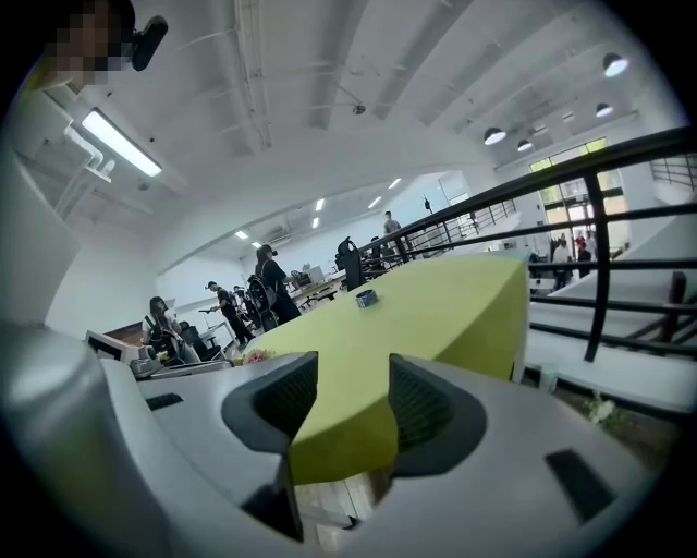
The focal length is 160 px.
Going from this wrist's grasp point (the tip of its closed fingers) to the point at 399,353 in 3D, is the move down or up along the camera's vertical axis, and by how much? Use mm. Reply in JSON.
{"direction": "down", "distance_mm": 101}

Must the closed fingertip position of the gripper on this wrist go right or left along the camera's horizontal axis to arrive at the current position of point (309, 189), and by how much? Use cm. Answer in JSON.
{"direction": "left", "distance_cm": 69.7}

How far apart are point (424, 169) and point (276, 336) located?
4498mm

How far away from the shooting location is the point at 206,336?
103.17 inches

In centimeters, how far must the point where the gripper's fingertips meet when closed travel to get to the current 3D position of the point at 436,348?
25.1

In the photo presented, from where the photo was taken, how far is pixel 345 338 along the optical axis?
1.522 ft

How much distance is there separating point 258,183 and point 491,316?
329.8 cm

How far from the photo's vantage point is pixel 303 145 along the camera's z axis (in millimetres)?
2541

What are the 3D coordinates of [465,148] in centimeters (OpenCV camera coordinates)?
(361.6, -400.8, 373.5)

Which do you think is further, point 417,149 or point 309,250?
point 309,250

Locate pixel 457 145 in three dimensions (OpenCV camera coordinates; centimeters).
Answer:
(324.0, -394.2, 362.5)

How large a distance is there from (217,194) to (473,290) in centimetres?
349.0

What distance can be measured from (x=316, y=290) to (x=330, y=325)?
174.4 cm

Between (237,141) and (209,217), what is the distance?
4.484 ft

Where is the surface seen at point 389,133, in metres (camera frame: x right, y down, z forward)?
(0.910, -3.295, 3.029)

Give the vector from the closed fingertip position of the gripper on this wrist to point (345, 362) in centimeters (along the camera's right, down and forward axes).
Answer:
(-0.2, 14.1, 24.4)

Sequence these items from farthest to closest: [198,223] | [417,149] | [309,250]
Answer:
[309,250]
[417,149]
[198,223]

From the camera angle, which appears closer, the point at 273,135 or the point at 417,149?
the point at 273,135

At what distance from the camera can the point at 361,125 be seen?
9.189ft

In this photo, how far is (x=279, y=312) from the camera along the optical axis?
1.893 metres

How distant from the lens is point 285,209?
104.20 inches

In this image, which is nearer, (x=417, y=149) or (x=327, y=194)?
(x=327, y=194)

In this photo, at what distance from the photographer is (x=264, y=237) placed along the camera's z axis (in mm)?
5009

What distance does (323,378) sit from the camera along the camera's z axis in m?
0.318

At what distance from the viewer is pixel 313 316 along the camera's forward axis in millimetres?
842

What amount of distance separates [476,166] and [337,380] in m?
6.718

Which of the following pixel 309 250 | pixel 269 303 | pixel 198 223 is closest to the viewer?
pixel 269 303
